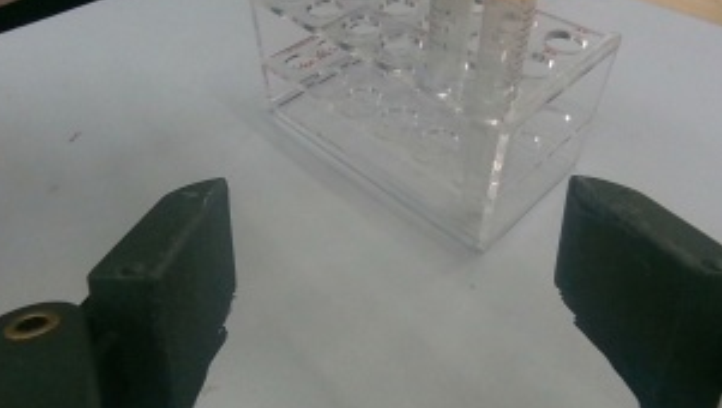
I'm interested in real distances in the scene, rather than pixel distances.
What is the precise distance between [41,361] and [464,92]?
0.547ft

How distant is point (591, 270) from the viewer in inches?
3.60

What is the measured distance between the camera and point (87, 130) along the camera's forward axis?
30.0cm

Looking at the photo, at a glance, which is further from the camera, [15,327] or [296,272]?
[296,272]

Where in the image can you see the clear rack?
[524,152]

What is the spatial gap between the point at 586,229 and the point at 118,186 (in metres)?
0.24

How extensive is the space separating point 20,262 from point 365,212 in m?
0.16

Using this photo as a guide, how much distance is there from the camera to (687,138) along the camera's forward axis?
0.923ft

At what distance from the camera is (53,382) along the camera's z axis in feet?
0.19

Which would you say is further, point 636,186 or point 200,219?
point 636,186

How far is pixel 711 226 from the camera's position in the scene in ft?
0.78

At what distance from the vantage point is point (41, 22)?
389 millimetres

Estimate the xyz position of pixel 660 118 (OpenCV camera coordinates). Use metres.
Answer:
(0.168, -0.048, 0.292)

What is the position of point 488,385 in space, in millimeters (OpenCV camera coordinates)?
(47, 67, 191)

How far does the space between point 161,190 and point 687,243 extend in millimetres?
241

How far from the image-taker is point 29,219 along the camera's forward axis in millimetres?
254

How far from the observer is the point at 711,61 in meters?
0.33
